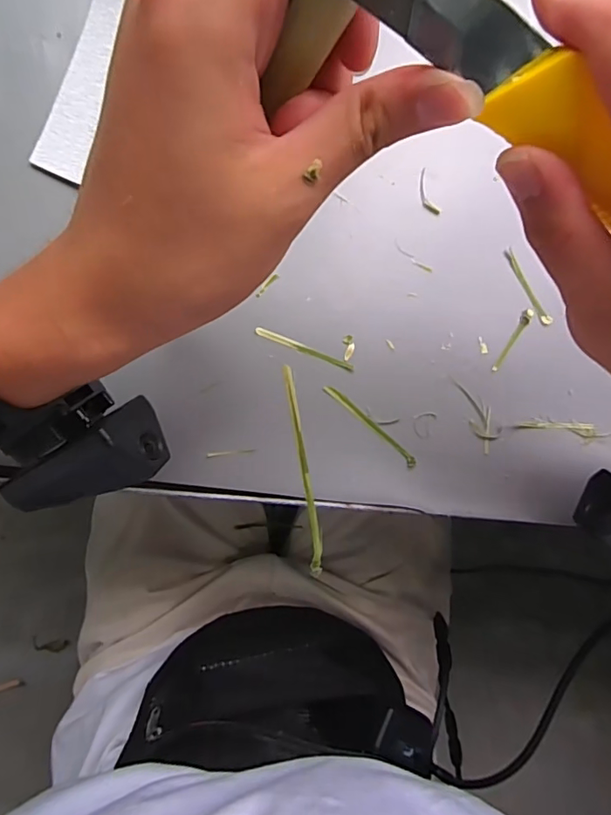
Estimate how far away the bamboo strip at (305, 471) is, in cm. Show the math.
Edges: (289, 367), (319, 576)
Actual span ≈ 11.2 cm
Span in pixels = sqrt((319 - 289)^2 + (576 - 367)^2) = 211 px
Focal length ≈ 500 px
Distance from the camera = focal length * actual span / span in pixels = 500 * 11.2 / 211 = 26.5 cm
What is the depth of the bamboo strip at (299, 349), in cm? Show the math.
Edges: (255, 330), (353, 368)
Actual span ≈ 5.8 cm
Span in pixels = sqrt((353 - 255)^2 + (368 - 330)^2) = 105 px
Distance from the camera = focal length * actual span / span in pixels = 500 * 5.8 / 105 = 27.6 cm
